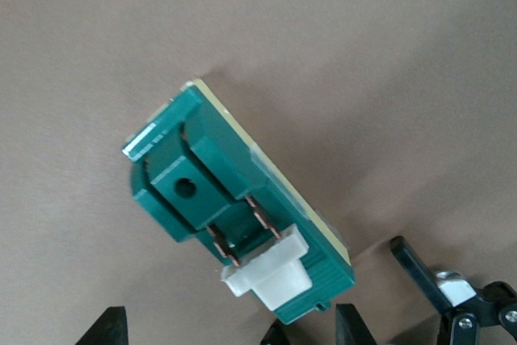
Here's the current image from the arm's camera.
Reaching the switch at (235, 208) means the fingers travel 0.2 centimeters to the right, 5.1 centimeters up and 1.2 centimeters back.
